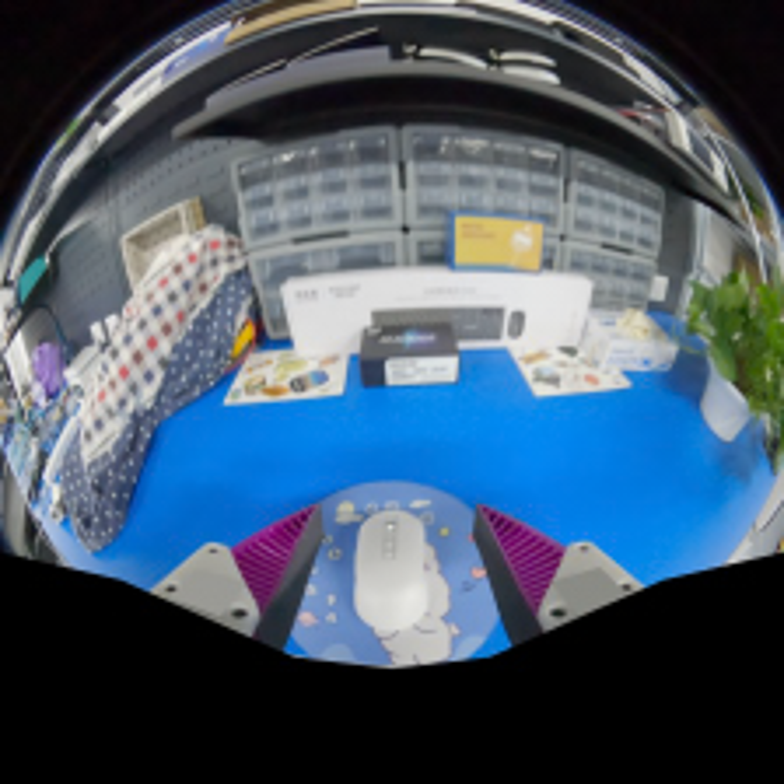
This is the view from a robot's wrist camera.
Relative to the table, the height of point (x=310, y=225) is 224 millimeters.
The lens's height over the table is 287 millimeters.
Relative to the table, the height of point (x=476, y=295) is 102 millimeters.
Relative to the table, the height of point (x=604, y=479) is 0 millimeters.
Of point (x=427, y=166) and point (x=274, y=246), point (x=274, y=246) is lower.
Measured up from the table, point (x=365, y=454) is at 0 millimeters.
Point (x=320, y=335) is 44 millimeters above the table.
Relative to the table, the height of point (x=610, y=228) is 238 millimeters.
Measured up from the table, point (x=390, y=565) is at 30 millimeters.
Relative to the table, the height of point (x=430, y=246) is 169 millimeters.
